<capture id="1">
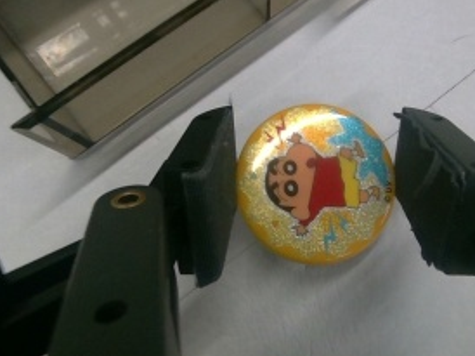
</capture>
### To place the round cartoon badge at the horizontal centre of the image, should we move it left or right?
Left

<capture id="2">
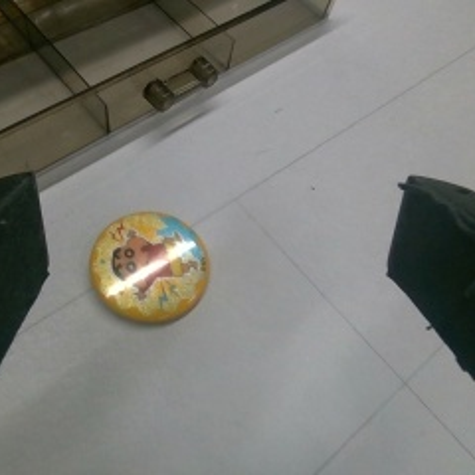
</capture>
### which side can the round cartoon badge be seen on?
Left

